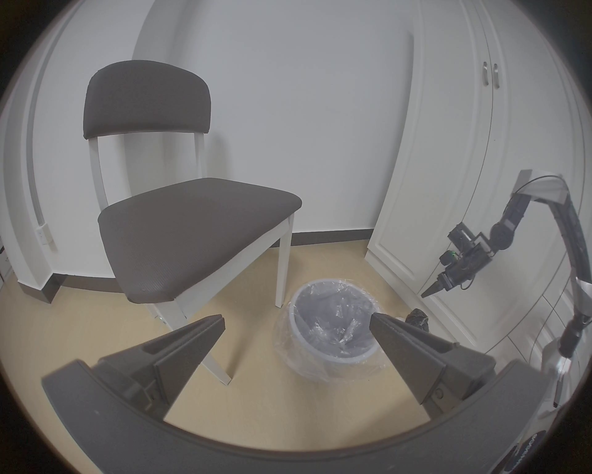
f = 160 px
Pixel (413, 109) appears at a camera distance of 49cm.
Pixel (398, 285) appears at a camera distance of 71cm.
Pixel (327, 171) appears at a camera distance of 81cm.
